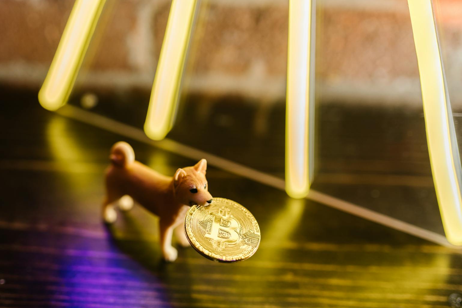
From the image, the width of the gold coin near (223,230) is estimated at 3.7 centimeters.
